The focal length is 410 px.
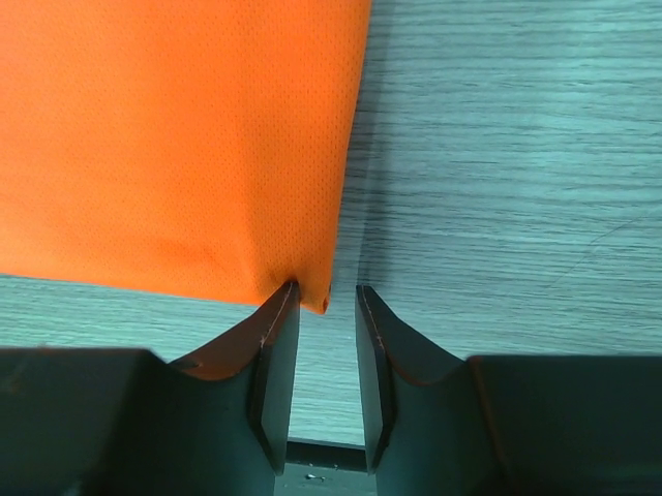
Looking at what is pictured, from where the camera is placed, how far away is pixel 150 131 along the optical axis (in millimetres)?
133

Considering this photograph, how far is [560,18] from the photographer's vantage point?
0.349 feet

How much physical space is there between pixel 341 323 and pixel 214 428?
10.9 cm

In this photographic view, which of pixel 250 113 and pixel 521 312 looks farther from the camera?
pixel 521 312

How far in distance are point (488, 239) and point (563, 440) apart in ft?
0.374

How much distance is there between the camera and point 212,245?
15.0 centimetres

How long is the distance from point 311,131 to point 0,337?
185 mm

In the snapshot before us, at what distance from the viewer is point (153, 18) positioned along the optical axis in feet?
0.382

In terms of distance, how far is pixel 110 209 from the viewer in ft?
0.486

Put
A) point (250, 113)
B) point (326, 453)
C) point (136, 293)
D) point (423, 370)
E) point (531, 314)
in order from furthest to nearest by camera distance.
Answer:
point (326, 453)
point (136, 293)
point (531, 314)
point (250, 113)
point (423, 370)

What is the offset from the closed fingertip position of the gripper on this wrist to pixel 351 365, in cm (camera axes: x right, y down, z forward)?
(1.1, 3.2, 2.2)

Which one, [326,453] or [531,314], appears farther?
[326,453]

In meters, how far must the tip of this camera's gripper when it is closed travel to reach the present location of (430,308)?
0.040

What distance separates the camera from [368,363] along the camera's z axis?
3.85 inches

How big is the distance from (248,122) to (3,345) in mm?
180

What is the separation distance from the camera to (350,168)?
0.133 metres

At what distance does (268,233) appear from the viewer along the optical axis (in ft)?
0.472

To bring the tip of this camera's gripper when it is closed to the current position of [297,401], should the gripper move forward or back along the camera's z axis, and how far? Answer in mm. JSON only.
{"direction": "forward", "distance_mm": 36}

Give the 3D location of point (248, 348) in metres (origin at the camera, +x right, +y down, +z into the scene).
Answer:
(-0.018, 0.022, 0.087)

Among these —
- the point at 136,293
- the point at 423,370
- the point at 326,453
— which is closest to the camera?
the point at 423,370

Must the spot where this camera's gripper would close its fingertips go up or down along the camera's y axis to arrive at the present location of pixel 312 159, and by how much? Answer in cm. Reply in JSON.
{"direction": "up", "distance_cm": 4.6}

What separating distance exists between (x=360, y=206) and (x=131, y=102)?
8.1 centimetres

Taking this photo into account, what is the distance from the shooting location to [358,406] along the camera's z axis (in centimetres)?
18.2

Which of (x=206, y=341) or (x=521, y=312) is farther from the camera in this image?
(x=206, y=341)

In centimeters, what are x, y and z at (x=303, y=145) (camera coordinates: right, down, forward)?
(-0.9, -3.2, 12.8)

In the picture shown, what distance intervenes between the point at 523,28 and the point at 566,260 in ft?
0.248

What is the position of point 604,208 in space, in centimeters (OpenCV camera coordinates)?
(8.6, -1.2, 12.7)
